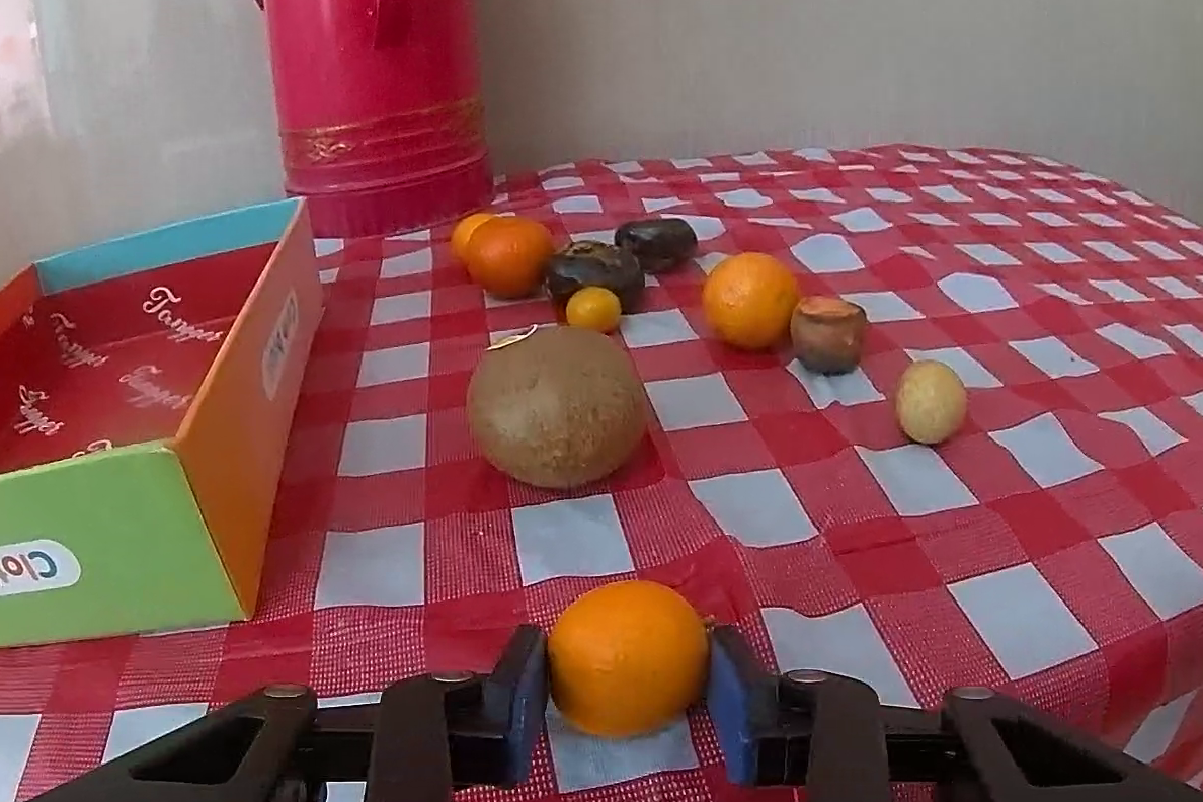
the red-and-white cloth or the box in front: The box.
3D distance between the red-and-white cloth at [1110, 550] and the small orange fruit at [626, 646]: 15.3 centimetres.
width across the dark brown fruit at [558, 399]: 5.1 centimetres.
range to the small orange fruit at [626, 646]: 13.5 centimetres.
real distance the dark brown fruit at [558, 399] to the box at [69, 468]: 13.0 centimetres.
